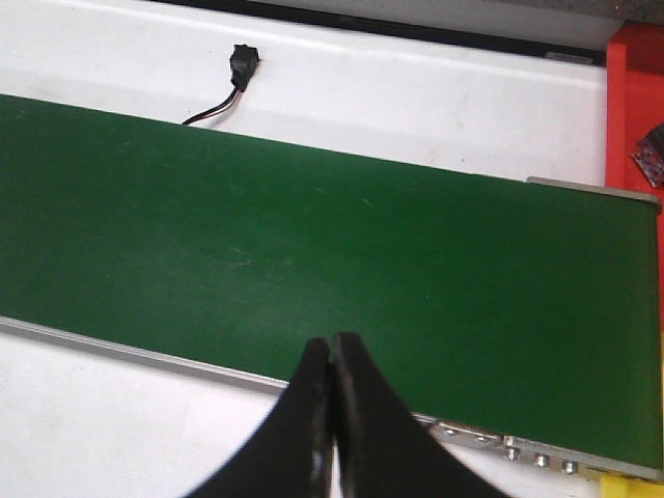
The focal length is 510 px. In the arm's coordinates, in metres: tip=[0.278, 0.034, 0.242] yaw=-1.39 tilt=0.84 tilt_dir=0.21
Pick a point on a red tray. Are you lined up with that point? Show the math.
Red tray: pixel (635, 54)
Spot straight below the gripper: (351, 449)
Gap right in the image ≈ 0.237 m
Gap up in the image ≈ 0.295 m
Image right, in the arm's axes = (cos(yaw), sin(yaw)) = (cos(-1.39), sin(-1.39)) = (0.180, -0.984)
Image up, in the arm's axes = (-sin(yaw), cos(yaw)) = (0.984, 0.180)
Move = gap right × image right + gap up × image up = 0.237 × (0.180, -0.984) + 0.295 × (0.984, 0.180) = (0.333, -0.180) m
New position = tip + move = (0.278, 0.034) + (0.333, -0.180) = (0.611, -0.146) m
Distance to move = √(0.333² + (-0.180)²) = 0.379 m
Lined up (within 0.02 m)? 0.379 ≥ 0.02, so no
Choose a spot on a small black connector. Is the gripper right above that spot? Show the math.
Small black connector: pixel (245, 59)
Spot straight below the gripper: (351, 449)
Gap right in the image ≈ -0.082 m
Gap up in the image ≈ 0.314 m
Image right, in the arm's axes = (cos(yaw), sin(yaw)) = (cos(-1.39), sin(-1.39)) = (0.180, -0.984)
Image up, in the arm's axes = (-sin(yaw), cos(yaw)) = (0.984, 0.180)
Move = gap right × image right + gap up × image up = -0.082 × (0.180, -0.984) + 0.314 × (0.984, 0.180) = (0.294, 0.137) m
New position = tip + move = (0.278, 0.034) + (0.294, 0.137) = (0.572, 0.171) m
Distance to move = √(0.294² + 0.137²) = 0.324 m
Lined up (within 0.02 m)? 0.324 ≥ 0.02, so no
